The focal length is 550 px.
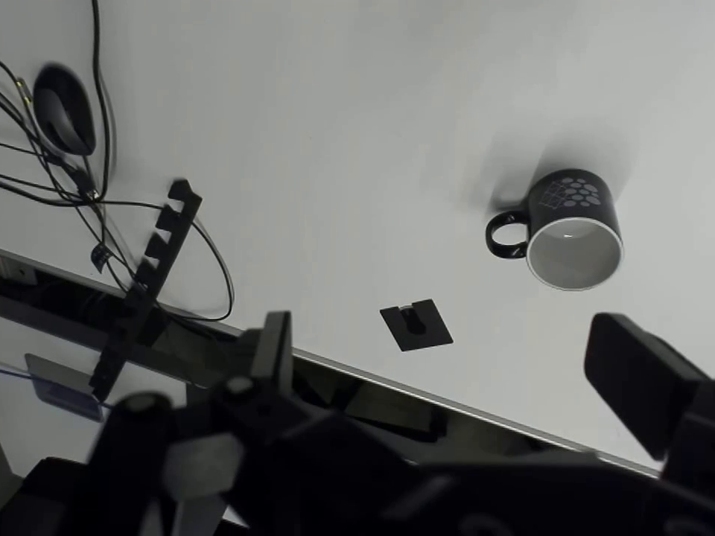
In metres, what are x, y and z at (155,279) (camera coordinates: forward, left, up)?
(0.837, 0.315, -0.018)

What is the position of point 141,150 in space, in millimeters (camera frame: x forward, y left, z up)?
(715, 288, 156)

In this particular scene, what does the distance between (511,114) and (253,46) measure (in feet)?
0.924

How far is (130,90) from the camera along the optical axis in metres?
0.664

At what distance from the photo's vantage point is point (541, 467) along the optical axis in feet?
0.321

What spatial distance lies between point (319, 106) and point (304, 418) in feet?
1.797

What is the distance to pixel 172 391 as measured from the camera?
1.012 metres

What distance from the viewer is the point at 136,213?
780 millimetres

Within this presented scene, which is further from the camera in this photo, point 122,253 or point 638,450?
point 122,253

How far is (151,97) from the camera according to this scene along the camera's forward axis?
0.662 meters

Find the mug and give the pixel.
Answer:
(573, 223)

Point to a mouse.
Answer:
(63,110)

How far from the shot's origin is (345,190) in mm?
661

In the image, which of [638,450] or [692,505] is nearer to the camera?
[692,505]

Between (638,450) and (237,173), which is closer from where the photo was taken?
(237,173)

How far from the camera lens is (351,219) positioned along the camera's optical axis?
684 mm

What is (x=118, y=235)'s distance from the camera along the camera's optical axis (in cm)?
81.7

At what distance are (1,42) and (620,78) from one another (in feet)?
2.360

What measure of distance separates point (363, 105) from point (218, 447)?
0.528 m
